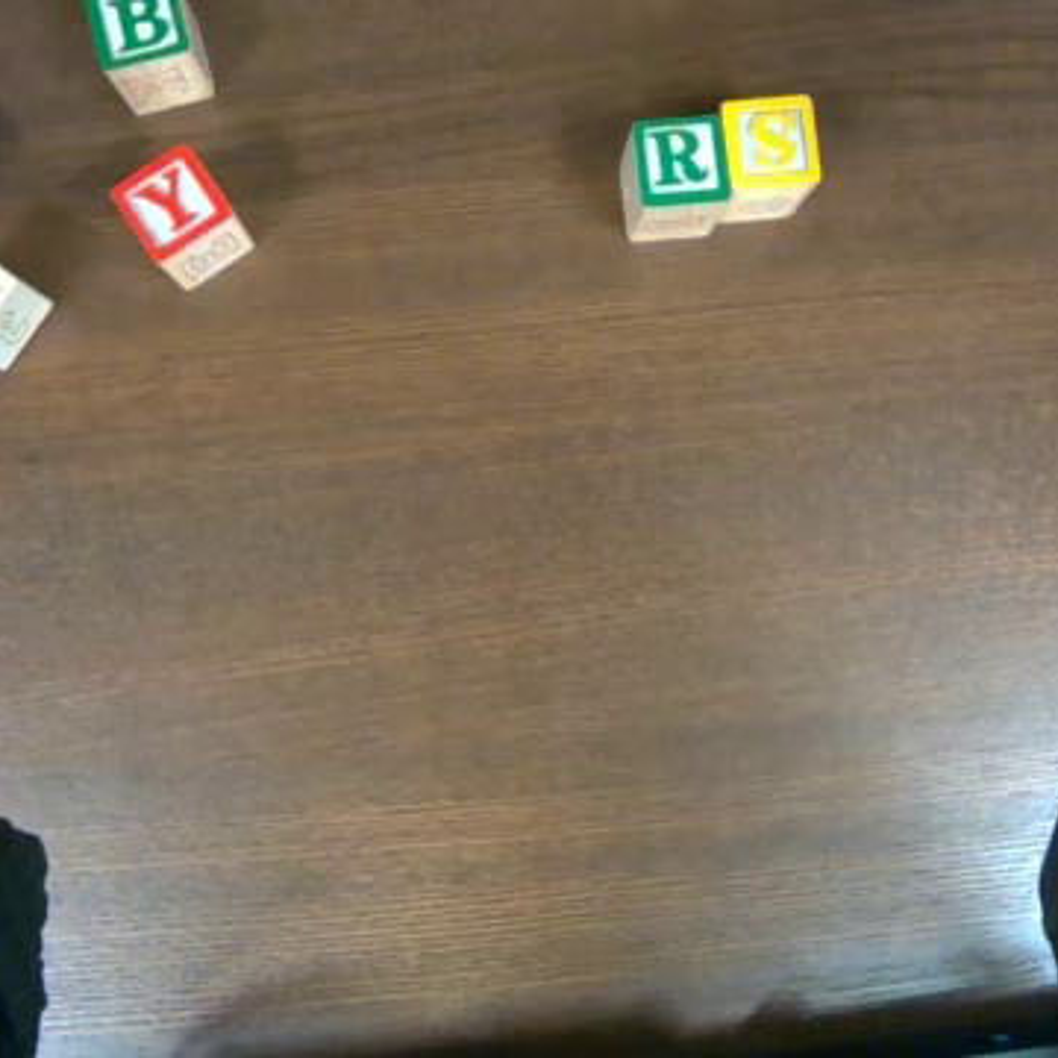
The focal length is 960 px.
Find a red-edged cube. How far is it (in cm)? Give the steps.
Position in the image: (171, 201)
Endpoints: (146, 243), (219, 195)
Span in pixels = √((219 − 146)² + (243 − 195)²) = 87 px
Actual span ≈ 2.8 cm
Depth = focal length × actual span ÷ span in pixels = 960 × 2.8 ÷ 87 = 30.9 cm
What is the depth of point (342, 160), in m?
0.342
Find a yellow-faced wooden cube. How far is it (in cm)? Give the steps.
Position in the image: (771, 142)
Endpoints: (728, 161), (819, 154)
Span in pixels = √((819 − 728)² + (161 − 154)²) = 91 px
Actual span ≈ 3.0 cm
Depth = focal length × actual span ÷ span in pixels = 960 × 3.0 ÷ 91 = 31.6 cm
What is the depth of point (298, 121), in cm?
34.3
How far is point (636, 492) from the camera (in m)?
0.336
